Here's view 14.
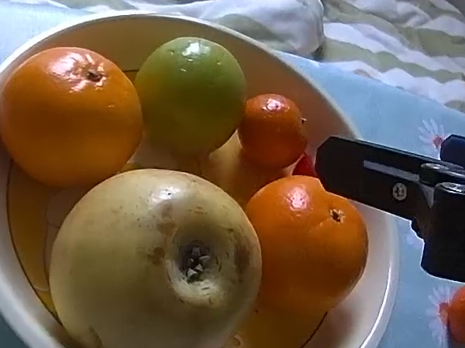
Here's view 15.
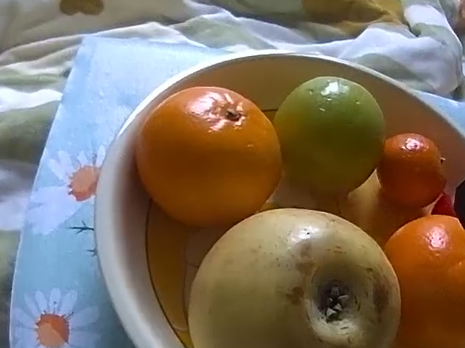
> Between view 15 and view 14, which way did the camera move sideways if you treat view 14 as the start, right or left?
Left
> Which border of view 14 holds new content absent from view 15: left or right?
Right
